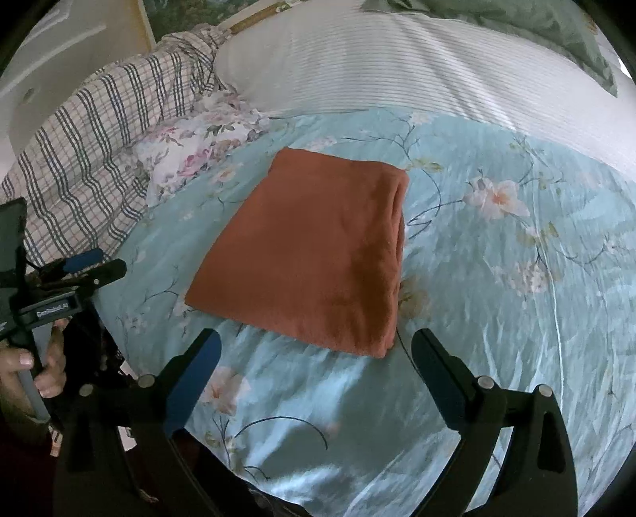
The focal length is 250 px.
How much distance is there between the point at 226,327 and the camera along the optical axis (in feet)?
0.833

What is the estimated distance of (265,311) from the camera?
0.226 metres

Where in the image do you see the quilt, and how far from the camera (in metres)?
(497, 278), 0.203 metres

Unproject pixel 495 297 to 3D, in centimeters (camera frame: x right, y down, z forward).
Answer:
(17.3, 3.4, 18.9)

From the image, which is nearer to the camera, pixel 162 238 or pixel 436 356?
pixel 436 356

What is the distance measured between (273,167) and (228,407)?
37.3cm

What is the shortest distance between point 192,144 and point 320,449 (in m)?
0.737

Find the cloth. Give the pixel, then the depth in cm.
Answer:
(314,255), 25.9 cm

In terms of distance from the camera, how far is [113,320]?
31.1cm

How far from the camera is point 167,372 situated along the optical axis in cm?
7.2

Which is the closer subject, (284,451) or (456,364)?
(456,364)

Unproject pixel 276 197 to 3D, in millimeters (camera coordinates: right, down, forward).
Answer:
(-57, -94, 344)

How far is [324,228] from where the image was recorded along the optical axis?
0.282 meters

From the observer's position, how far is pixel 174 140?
1.811 feet

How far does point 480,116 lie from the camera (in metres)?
0.392

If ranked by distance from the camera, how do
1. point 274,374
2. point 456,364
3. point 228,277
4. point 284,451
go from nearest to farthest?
point 456,364 < point 284,451 < point 274,374 < point 228,277

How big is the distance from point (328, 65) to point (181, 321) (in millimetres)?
644

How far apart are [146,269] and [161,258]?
3.8cm

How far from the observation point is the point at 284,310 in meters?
0.223
